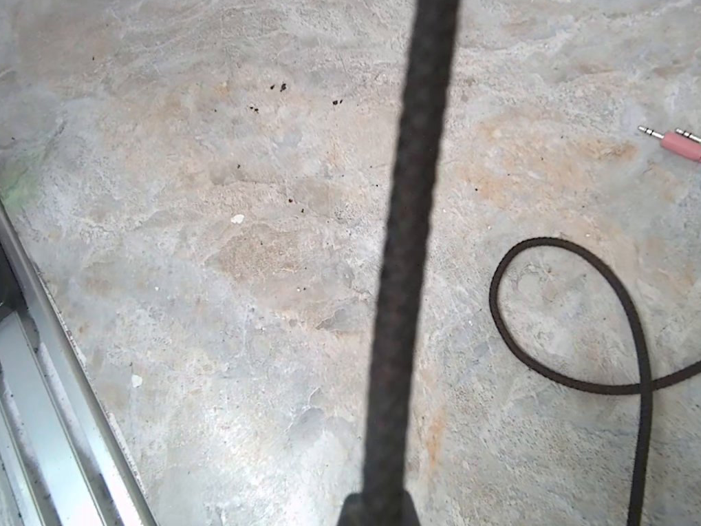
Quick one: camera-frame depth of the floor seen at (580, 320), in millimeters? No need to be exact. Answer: about 233 mm
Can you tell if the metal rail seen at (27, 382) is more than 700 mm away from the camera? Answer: no
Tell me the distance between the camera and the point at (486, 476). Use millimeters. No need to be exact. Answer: about 221 mm
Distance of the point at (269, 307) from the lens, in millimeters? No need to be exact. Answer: about 284 mm
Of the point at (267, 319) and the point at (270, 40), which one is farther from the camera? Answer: the point at (270, 40)
